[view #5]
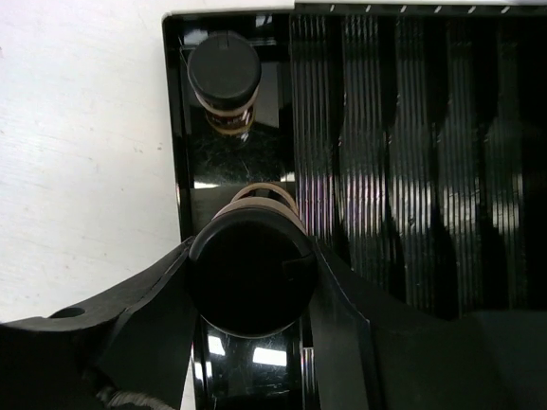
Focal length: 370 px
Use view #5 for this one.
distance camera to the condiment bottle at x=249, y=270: 11.8 centimetres
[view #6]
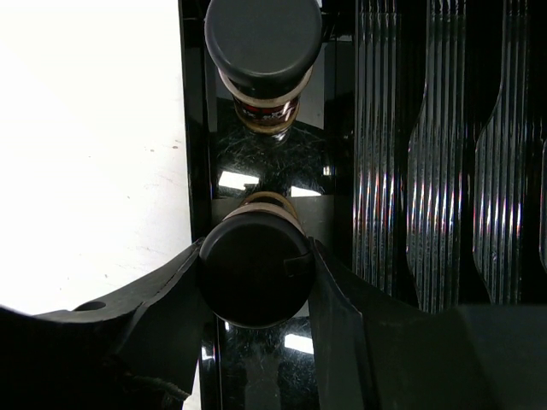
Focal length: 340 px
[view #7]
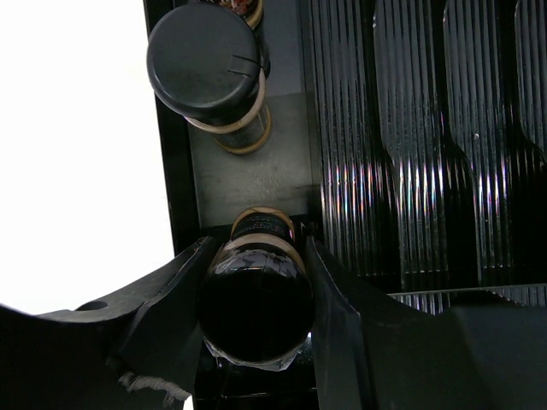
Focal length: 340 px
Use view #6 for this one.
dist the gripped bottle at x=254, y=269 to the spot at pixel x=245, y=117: 10.4 centimetres
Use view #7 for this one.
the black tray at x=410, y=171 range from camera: 20.3 centimetres
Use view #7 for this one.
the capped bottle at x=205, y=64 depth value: 11.3 centimetres
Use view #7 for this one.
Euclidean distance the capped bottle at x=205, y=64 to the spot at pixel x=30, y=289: 21.3 centimetres
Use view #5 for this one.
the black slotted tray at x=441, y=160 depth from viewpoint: 31.2 centimetres
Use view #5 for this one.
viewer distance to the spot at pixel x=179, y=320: 10.7 centimetres
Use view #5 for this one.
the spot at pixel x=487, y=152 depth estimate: 31.5 centimetres
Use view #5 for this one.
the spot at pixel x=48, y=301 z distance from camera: 29.8 centimetres
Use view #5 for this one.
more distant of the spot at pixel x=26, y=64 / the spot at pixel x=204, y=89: The spot at pixel x=26, y=64
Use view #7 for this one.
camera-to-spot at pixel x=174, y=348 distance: 9.2 centimetres
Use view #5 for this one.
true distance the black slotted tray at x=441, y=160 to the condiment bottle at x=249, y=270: 25.1 centimetres
